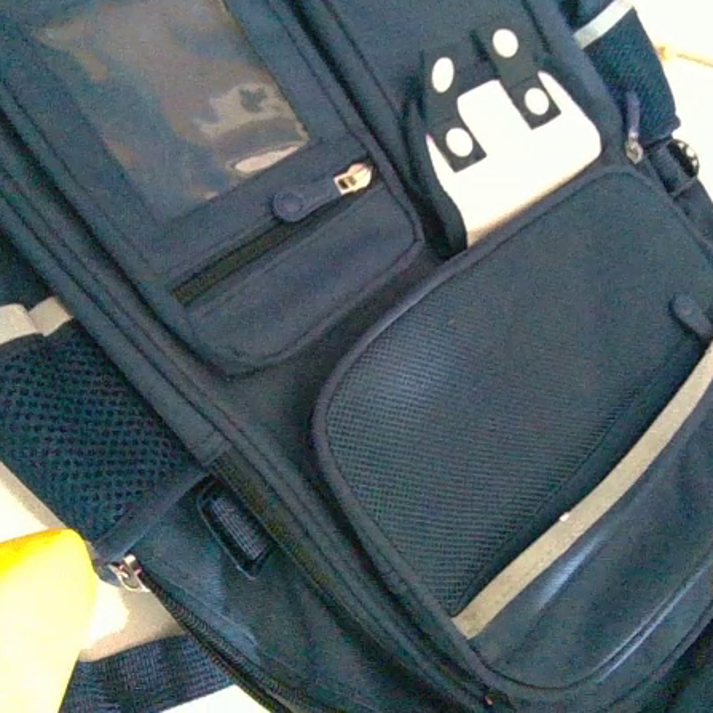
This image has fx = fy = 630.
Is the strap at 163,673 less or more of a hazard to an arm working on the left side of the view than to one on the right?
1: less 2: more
2
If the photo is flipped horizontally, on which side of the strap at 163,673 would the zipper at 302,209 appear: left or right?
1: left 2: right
1
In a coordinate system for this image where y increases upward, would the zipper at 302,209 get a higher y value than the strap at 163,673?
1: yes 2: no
1
